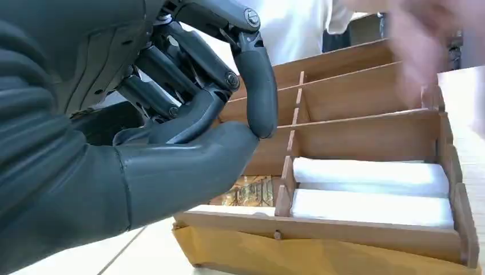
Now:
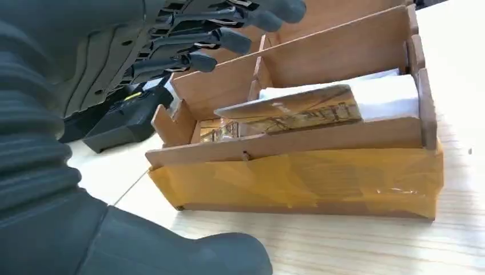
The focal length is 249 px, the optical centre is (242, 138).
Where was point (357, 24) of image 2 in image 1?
[391, 119]
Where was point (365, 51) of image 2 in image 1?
[396, 142]
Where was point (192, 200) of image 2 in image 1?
[212, 261]
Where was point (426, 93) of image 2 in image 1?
[467, 212]
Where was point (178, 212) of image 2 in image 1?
[194, 269]
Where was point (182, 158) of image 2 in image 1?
[210, 223]
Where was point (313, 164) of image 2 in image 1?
[347, 254]
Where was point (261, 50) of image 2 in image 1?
[294, 124]
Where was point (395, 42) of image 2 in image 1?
[426, 138]
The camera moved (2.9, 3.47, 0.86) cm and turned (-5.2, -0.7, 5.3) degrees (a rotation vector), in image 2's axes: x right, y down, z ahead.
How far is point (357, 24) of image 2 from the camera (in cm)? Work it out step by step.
Same point in image 1: (391, 119)
Lens distortion: small
With the camera's turn undone = (391, 119) rotated by (5.2, 0.7, -5.3) degrees = (394, 82)
Shift in y = 82 − 24 = 58 px
Pixels from centre = 82 − 138 = -56 px
Depth = (focal length × move down − pixels from centre × move ahead) / shift = (249 × 3.47 − (-56) × 0.86) / 58 = (864.03 − (-48.16)) / 58 = 912.19 / 58 = 15.7 cm
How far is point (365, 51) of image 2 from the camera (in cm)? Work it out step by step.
Same point in image 1: (396, 142)
Lens distortion: small
With the camera's turn undone = (396, 142) rotated by (5.2, 0.7, -5.3) degrees = (400, 105)
Shift in y = 105 − 51 = 54 px
Pixels from centre = 105 − 138 = -33 px
Depth = (focal length × move down − pixels from centre × move ahead) / shift = (249 × 3.47 − (-33) × 0.86) / 54 = (864.03 − (-28.38)) / 54 = 892.41 / 54 = 16.5 cm
